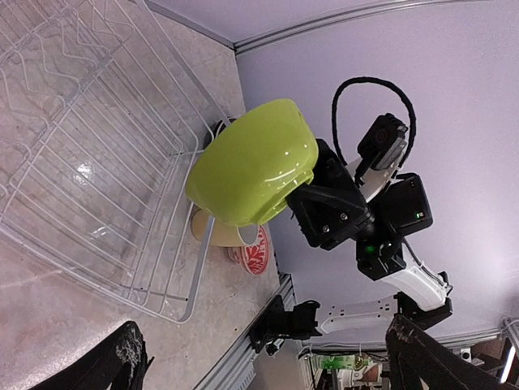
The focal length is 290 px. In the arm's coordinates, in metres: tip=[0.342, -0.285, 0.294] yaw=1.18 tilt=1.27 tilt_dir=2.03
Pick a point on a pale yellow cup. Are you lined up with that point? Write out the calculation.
Pale yellow cup: at (225, 236)
Where the gripper would land if lowered vertically: (14, 290)
Gap right in the picture ~ 0.295 m
Gap up in the picture ~ 0.115 m
Picture right, in the arm's axes = (cos(yaw), sin(yaw)) = (cos(1.18), sin(1.18)) = (0.381, 0.925)
Picture up, in the arm's axes = (-sin(yaw), cos(yaw)) = (-0.925, 0.381)
Move = gap right * picture right + gap up * picture up = 0.295 * (0.381, 0.925) + 0.115 * (-0.925, 0.381) = (0.006, 0.317) m
New position = tip + move = (0.342, -0.285) + (0.006, 0.317) = (0.348, 0.032) m
Length of the move = sqrt(0.006**2 + 0.317**2) = 0.317 m
Lined up (within 0.02 m)? 0.317 >= 0.02, so no
